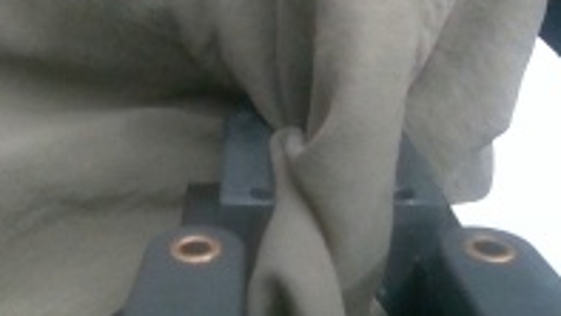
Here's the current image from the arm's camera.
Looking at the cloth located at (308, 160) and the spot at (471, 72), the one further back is the spot at (471, 72).
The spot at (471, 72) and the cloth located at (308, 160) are four centimetres apart.
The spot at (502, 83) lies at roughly eleven centimetres from the camera.
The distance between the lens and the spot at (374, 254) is eight centimetres.
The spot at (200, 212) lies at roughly eight centimetres from the camera.
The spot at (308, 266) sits seven centimetres from the camera.
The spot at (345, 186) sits eight centimetres from the camera.
